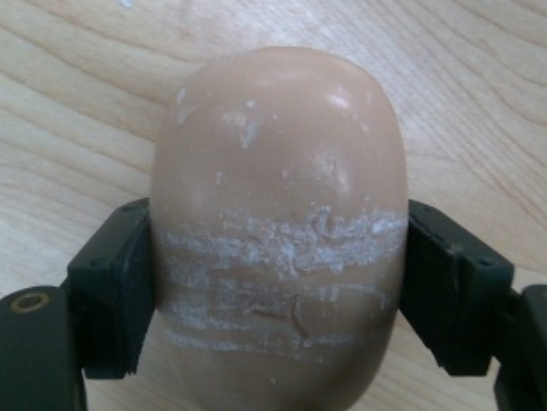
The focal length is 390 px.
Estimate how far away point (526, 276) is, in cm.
12.8
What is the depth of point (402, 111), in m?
0.112
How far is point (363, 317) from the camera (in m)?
0.077
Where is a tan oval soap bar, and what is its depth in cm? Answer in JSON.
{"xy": [279, 191], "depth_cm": 6.9}
